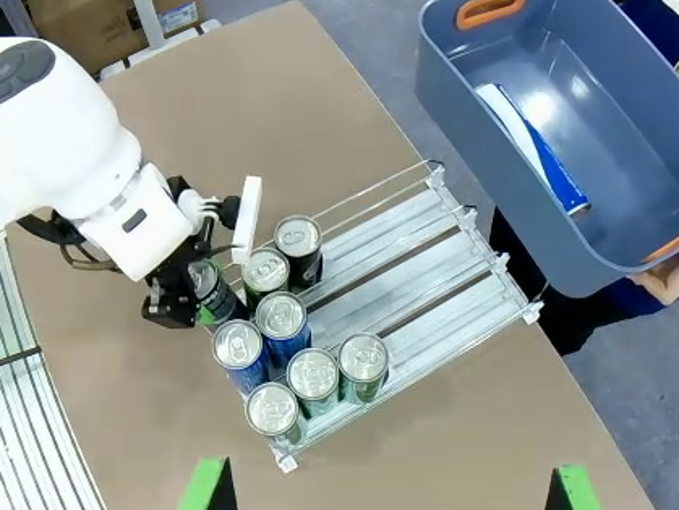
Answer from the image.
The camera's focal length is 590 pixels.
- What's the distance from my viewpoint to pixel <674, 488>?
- About 145.8 centimetres from the camera.
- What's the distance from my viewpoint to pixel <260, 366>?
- About 58.9 centimetres from the camera.
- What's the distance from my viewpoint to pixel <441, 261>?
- About 75.9 centimetres from the camera.
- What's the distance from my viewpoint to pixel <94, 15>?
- About 178.7 centimetres from the camera.
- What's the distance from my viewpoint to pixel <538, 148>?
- About 54.2 centimetres from the camera.
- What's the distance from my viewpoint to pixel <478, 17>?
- About 53.2 centimetres from the camera.
